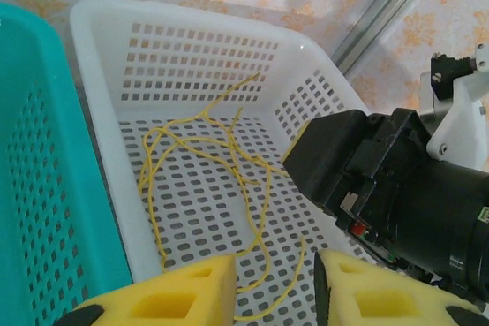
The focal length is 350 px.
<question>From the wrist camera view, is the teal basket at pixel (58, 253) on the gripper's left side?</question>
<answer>yes</answer>
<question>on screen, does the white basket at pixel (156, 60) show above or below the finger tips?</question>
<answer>above</answer>
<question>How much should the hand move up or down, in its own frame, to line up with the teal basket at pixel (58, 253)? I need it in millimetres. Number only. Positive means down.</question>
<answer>60</answer>
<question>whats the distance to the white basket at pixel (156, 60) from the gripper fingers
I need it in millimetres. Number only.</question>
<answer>279</answer>
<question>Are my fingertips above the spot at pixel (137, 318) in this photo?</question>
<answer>yes</answer>
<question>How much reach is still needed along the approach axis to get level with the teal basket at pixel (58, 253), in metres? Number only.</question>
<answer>0.066</answer>
